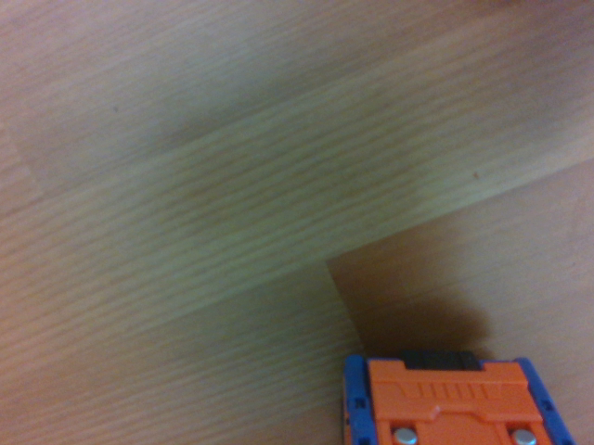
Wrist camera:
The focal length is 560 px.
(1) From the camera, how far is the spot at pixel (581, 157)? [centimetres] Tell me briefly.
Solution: About 12.5 cm.
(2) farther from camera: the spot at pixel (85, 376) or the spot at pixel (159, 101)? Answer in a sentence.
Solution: The spot at pixel (85, 376) is further.
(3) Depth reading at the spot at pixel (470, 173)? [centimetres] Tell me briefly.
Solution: Close to 12.5 cm.
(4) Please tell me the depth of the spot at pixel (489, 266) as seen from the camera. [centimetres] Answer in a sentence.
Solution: The depth is 13.4 cm.
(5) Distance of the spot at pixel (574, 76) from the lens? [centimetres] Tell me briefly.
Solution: Depth: 11.9 cm.
